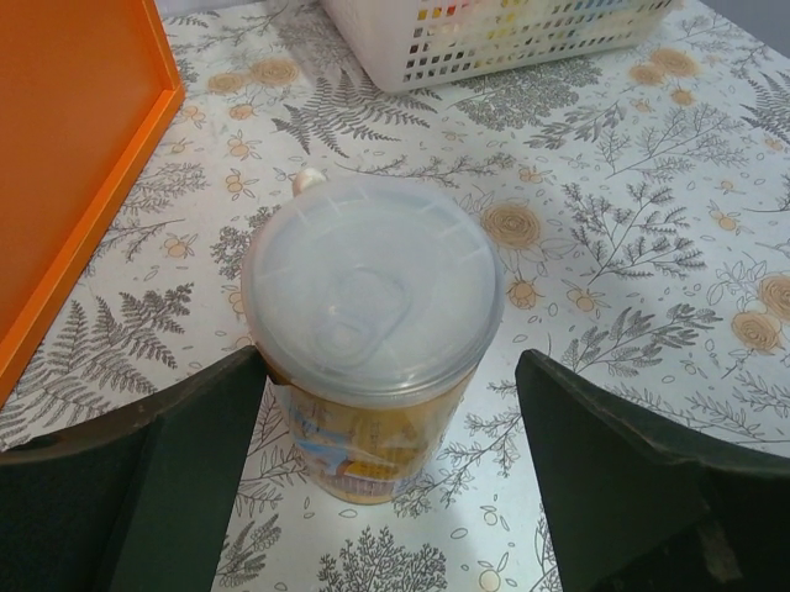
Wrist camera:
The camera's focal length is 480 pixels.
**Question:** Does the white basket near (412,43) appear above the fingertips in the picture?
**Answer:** Yes.

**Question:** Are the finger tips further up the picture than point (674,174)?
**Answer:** No.

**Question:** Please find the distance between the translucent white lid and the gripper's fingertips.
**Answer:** I estimate 42 millimetres.

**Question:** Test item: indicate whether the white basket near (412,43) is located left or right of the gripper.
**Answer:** Right.

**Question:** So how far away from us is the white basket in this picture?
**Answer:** The camera is 333 millimetres from the white basket.

